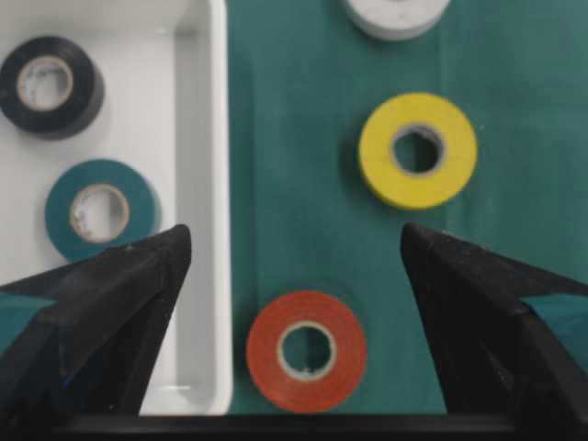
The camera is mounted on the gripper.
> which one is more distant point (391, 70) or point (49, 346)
point (391, 70)
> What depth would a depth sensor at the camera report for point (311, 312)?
36.5 centimetres
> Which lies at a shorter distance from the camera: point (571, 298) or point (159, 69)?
point (571, 298)
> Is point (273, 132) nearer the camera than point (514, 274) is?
no
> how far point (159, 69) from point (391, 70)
16.1 centimetres
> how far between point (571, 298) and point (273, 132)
31.2 centimetres
